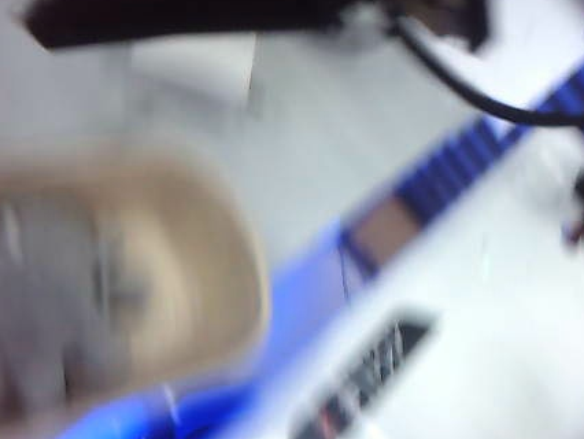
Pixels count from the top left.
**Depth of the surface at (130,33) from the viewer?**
That's 7.2 in.

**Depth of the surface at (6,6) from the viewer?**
That's 14.1 in.

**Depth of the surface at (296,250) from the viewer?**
That's 15.0 in.

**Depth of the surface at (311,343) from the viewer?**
That's 14.1 in.

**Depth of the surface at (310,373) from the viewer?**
That's 13.8 in.

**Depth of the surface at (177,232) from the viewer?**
That's 13.4 in.

